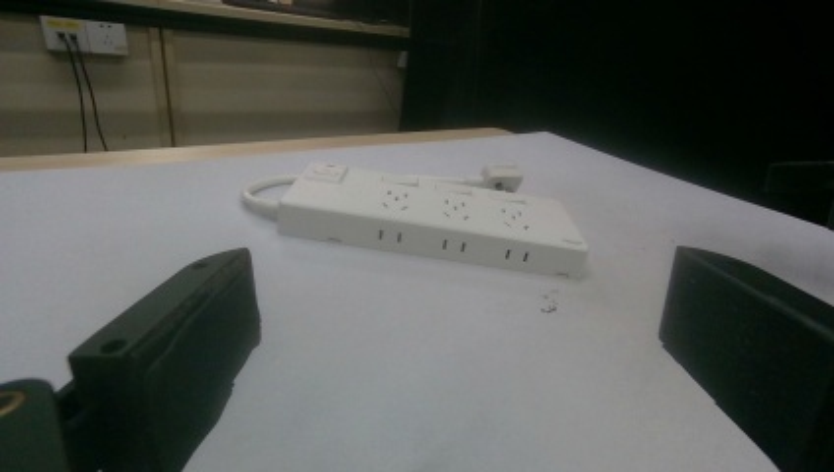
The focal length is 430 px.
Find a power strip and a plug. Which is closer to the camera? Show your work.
Power strip: pixel (386, 211), depth ≈ 29.3 cm
Plug: pixel (502, 176), depth ≈ 38.4 cm
Compare the depths: 29.3 < 38.4
Answer: power strip
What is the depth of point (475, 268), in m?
0.291
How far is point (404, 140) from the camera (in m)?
0.617
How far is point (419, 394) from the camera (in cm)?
18.8
